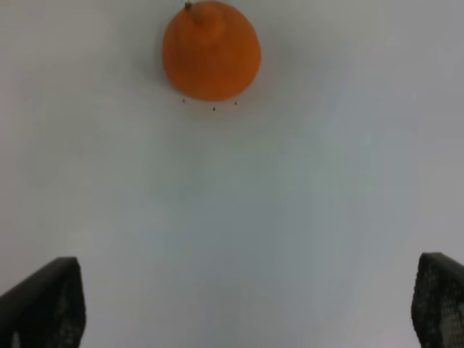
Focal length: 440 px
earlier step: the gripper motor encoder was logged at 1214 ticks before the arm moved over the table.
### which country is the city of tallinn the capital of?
tallinn is the capital of estonia.

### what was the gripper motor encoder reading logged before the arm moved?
it was logged at 1214 ticks.

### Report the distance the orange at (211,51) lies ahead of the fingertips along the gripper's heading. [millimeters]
Approximately 260mm

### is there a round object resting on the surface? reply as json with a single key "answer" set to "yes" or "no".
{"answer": "yes"}

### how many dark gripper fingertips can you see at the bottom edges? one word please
two

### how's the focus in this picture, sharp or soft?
a bit soft and blurry

